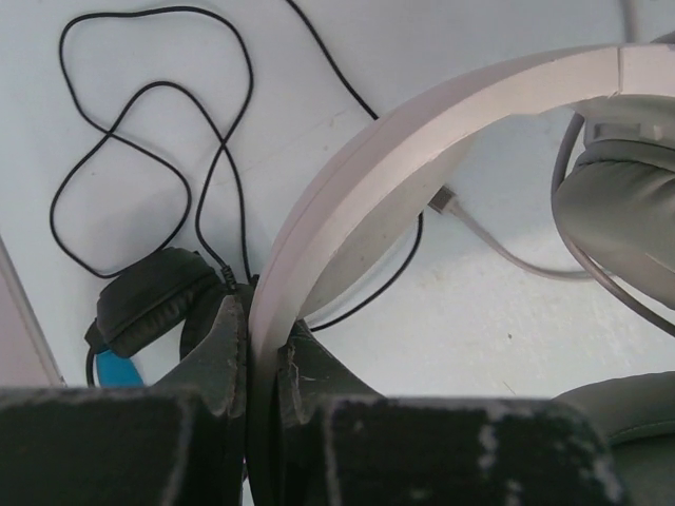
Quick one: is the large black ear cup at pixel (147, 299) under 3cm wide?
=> no
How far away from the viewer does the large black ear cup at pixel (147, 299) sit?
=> ~32cm
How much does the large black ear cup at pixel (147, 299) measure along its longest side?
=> ~9cm
